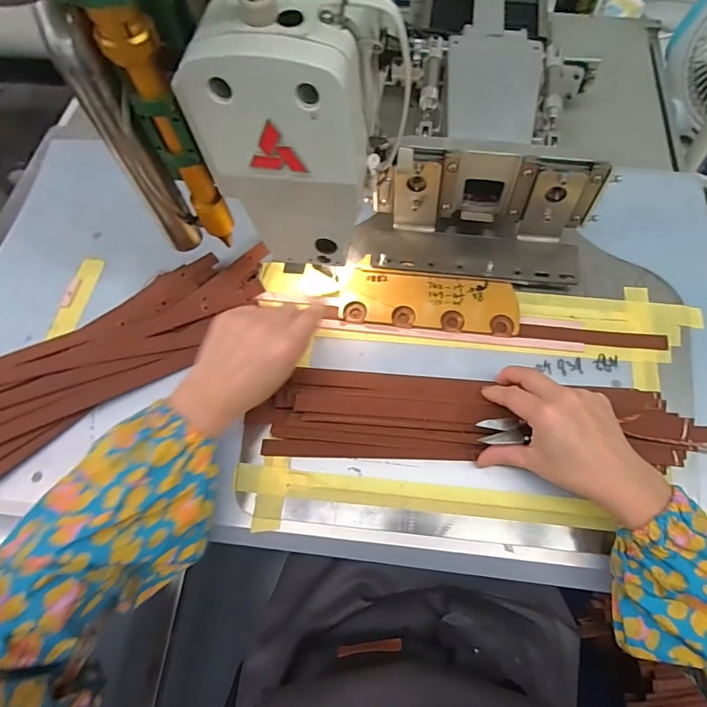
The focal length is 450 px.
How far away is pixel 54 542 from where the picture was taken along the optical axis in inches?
12.12

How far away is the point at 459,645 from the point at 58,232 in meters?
0.645

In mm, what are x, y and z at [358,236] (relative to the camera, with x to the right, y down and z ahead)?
(8, -130, 511)

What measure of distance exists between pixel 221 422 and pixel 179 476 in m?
0.050

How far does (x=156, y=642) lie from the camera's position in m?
0.873

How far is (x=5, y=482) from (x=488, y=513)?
16.96 inches

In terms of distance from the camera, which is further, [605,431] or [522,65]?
[522,65]

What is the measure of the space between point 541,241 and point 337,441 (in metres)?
0.305

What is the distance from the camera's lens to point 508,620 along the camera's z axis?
1.690ft

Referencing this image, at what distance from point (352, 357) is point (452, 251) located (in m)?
0.156

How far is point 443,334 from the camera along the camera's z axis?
1.476 ft

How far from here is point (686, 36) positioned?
62.6 centimetres

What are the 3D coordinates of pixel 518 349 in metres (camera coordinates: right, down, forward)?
(0.167, -0.004, 0.439)

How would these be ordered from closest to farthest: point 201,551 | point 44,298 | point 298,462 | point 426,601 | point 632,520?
point 632,520
point 201,551
point 298,462
point 44,298
point 426,601

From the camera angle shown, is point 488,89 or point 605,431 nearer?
point 605,431

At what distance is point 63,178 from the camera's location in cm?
56.2

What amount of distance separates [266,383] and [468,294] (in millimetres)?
226

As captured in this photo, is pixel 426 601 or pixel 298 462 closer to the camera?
pixel 298 462

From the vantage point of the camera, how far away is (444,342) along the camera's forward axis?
0.447m

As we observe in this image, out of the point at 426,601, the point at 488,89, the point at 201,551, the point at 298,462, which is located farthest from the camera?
the point at 426,601

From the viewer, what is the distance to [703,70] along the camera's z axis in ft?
2.054

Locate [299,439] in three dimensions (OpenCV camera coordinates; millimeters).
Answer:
(-47, 80, 413)

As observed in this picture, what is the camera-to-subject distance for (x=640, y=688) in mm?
507
